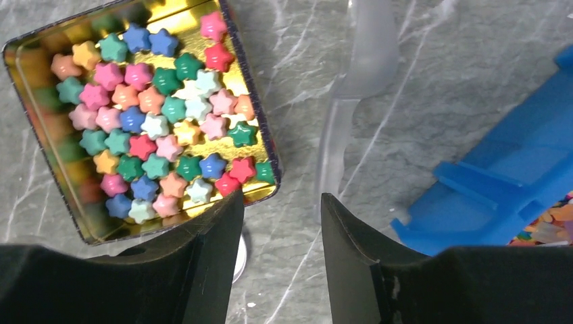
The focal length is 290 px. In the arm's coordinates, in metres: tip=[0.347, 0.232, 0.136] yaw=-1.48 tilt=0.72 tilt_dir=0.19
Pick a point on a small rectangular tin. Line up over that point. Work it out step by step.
Small rectangular tin: at (173, 15)
Where the gripper would land: (297, 160)
Offset right in the image ≈ -0.106 m
Offset up in the image ≈ 0.126 m
Image right, in the arm's axes = (cos(yaw), sin(yaw)) = (cos(-1.48), sin(-1.48)) = (0.091, -0.996)
Image up, in the arm's axes = (-sin(yaw), cos(yaw)) = (0.996, 0.091)
Move = offset right × image right + offset up × image up = -0.106 × (0.091, -0.996) + 0.126 × (0.996, 0.091) = (0.116, 0.117) m
Goal = tip + move = (0.347, 0.232) + (0.116, 0.117) = (0.463, 0.349) m
Length of the move = √(0.116² + 0.117²) = 0.165 m
Lined up before the move (within 0.02 m)? 0.165 ≥ 0.02, so no
